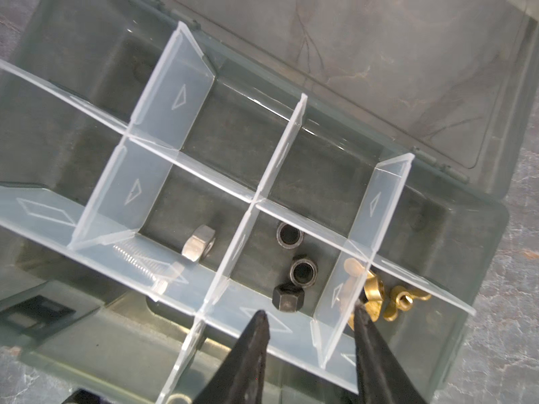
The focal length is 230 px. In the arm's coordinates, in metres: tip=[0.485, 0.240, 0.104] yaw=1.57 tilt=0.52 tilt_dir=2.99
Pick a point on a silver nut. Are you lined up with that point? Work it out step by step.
Silver nut: at (200, 241)
Where the gripper would land: (302, 274)
Gap right in the picture ≈ -0.069 m
Gap up in the picture ≈ 0.026 m
Picture right, in the arm's axes = (cos(yaw), sin(yaw)) = (cos(1.57), sin(1.57)) = (0.001, 1.000)
Picture up, in the arm's axes = (-sin(yaw), cos(yaw)) = (-1.000, 0.001)
Move = gap right · picture right + gap up · picture up = -0.069 · (0.001, 1.000) + 0.026 · (-1.000, 0.001) = (-0.026, -0.069) m
New position = tip + move = (0.485, 0.240) + (-0.026, -0.069) = (0.459, 0.171) m
Length of the move = √((-0.026)² + (-0.069)²) = 0.074 m
Lined up (within 0.02 m)? 0.074 ≥ 0.02, so no
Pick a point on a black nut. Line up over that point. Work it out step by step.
Black nut: at (288, 296)
Where the gripper would land: (302, 274)
Gap right in the picture ≈ -0.011 m
Gap up in the picture ≈ -0.010 m
Picture right, in the arm's axes = (cos(yaw), sin(yaw)) = (cos(1.57), sin(1.57)) = (0.001, 1.000)
Picture up, in the arm's axes = (-sin(yaw), cos(yaw)) = (-1.000, 0.001)
Move = gap right · picture right + gap up · picture up = -0.011 · (0.001, 1.000) + (-0.010) · (-1.000, 0.001) = (0.010, -0.011) m
New position = tip + move = (0.485, 0.240) + (0.010, -0.011) = (0.495, 0.229) m
Length of the move = √(0.010² + (-0.011)²) = 0.015 m
Lined up before moving (within 0.02 m)? 0.015 < 0.02, so yes
